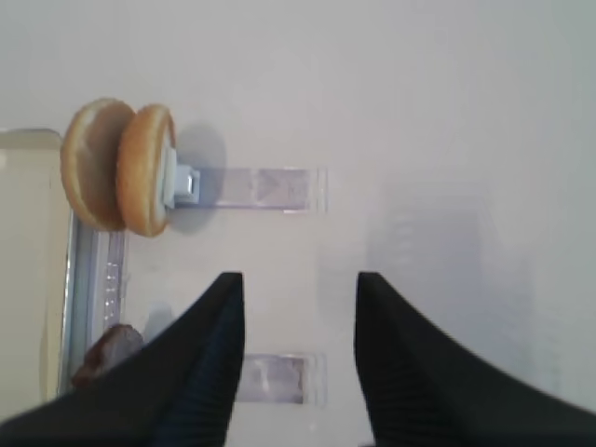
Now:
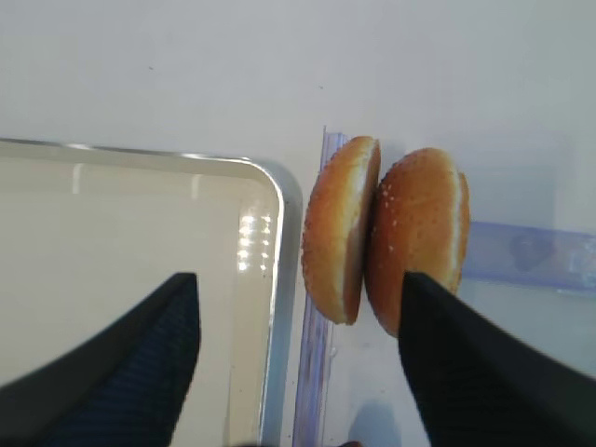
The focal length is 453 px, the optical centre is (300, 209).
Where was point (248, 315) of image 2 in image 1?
[60, 255]
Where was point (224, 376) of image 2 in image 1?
[42, 305]
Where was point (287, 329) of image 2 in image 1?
[91, 262]
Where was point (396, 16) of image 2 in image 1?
[162, 28]
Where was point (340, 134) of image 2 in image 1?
hidden
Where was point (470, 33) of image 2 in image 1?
[213, 38]
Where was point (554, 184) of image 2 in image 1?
[275, 138]
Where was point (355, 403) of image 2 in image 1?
[145, 312]
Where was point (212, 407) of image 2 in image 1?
[33, 330]
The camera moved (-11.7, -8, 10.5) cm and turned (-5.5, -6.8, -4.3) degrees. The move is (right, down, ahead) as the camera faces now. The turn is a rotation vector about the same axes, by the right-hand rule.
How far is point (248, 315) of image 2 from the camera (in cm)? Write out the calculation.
In image 1: (60, 255)
Lens distortion: small
With the camera's turn undone = (60, 255) rotated by (5.5, 6.8, 4.3) degrees = (125, 195)
Shift in x = 125 − 248 = -123 px
Pixels from centre = 125 − 300 = -175 px
Depth = (focal length × move right − pixels from centre × move ahead) / shift = (453 × (-11.7) − (-175) × 10.5) / (-123) = (-5300.1 − (-1837.5)) / (-123) = -3462.6 / (-123) = 28.2 cm
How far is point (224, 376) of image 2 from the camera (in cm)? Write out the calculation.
In image 1: (42, 305)
Lens distortion: small
With the camera's turn undone = (42, 305) rotated by (5.5, 6.8, 4.3) degrees = (107, 240)
Shift in y = 240 − 376 = -136 px
Pixels from centre = 240 − 209 = 31 px
Depth = (focal length × move down − pixels from centre × move ahead) / shift = (453 × (-8) − 31 × 10.5) / (-136) = (-3624 − 325.5) / (-136) = -3949.5 / (-136) = 29.0 cm
